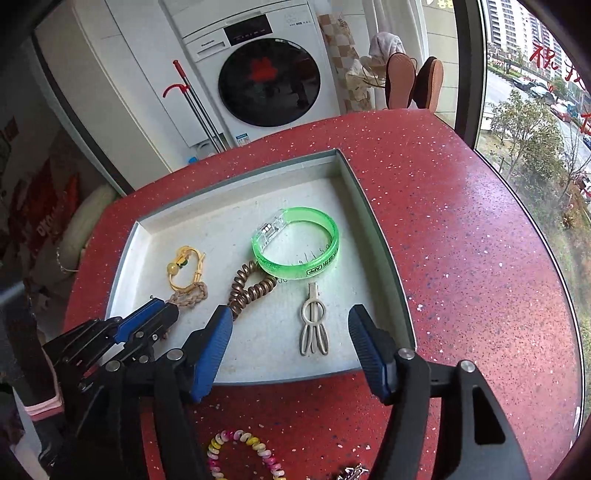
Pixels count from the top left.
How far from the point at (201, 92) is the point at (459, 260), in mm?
1202 mm
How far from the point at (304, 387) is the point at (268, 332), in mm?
52 mm
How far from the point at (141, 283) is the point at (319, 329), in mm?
232 mm
